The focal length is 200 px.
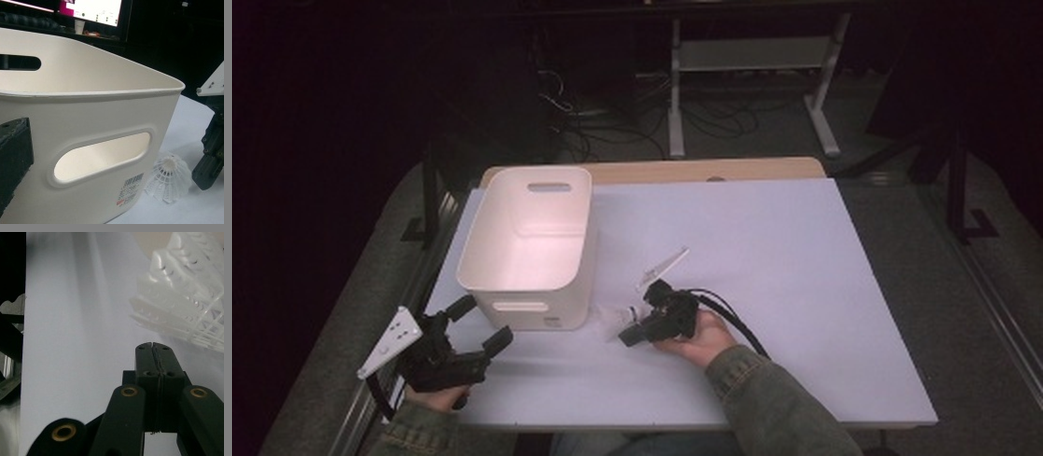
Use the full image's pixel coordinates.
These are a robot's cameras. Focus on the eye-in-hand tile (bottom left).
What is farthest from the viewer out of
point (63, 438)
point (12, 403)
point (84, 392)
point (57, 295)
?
point (12, 403)

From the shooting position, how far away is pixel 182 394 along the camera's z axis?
6.7 cm

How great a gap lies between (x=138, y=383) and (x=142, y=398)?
0.01 metres

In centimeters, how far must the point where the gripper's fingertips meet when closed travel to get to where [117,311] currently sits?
6.9

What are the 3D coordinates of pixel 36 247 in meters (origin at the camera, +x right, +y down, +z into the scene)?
(-0.108, -0.140, 0.304)

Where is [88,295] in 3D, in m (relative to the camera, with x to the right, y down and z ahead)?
(-0.022, -0.046, 0.198)

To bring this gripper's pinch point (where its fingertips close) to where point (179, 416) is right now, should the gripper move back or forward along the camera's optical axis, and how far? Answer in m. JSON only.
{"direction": "back", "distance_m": 0.040}

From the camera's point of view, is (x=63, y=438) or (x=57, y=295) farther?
(x=57, y=295)

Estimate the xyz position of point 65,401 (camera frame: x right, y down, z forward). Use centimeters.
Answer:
(-3.5, 4.3, 15.6)

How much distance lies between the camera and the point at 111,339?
160mm

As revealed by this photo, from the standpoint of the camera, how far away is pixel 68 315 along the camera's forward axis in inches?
7.88

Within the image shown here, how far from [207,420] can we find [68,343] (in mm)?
146

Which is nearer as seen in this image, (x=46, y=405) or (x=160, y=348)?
(x=160, y=348)

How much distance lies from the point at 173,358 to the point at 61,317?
0.477 feet

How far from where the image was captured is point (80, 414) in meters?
0.14

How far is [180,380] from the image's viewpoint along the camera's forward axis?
7.2 centimetres

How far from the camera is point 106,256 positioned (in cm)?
21.2

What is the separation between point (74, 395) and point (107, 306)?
80 mm

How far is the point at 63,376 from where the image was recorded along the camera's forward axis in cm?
16.8

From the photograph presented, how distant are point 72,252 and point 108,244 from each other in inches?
2.12

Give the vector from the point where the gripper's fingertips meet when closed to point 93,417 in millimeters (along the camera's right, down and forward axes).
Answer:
(-31, 41, 23)

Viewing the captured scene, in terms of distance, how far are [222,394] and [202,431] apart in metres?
0.06

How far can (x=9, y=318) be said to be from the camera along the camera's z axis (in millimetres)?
1292

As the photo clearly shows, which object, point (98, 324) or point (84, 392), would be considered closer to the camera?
point (84, 392)

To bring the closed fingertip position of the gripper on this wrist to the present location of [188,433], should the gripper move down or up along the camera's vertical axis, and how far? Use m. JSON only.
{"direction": "down", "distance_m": 0.022}

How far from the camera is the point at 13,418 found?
0.982ft

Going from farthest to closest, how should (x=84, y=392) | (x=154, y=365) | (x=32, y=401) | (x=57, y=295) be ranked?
(x=57, y=295), (x=32, y=401), (x=84, y=392), (x=154, y=365)
